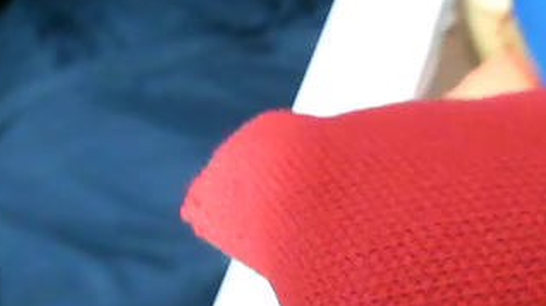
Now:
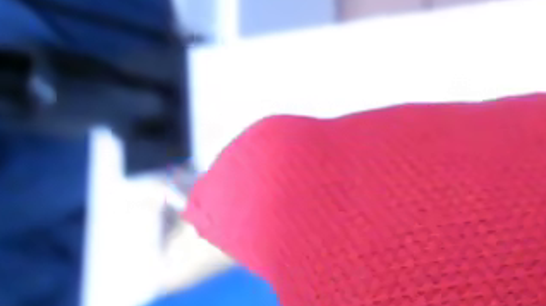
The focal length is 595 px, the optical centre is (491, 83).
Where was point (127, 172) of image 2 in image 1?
out of view
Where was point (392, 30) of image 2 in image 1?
out of view
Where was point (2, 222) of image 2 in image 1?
out of view
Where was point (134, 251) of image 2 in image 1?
out of view
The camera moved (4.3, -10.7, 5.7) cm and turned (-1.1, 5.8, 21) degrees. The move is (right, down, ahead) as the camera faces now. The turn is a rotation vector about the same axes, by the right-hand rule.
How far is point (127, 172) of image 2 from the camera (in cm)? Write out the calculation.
Match in image 1: out of view, so can't triangulate
Depth ≈ 26.0 cm
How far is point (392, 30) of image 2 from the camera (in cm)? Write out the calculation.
Match in image 1: out of view, so can't triangulate
Depth ≈ 23.7 cm
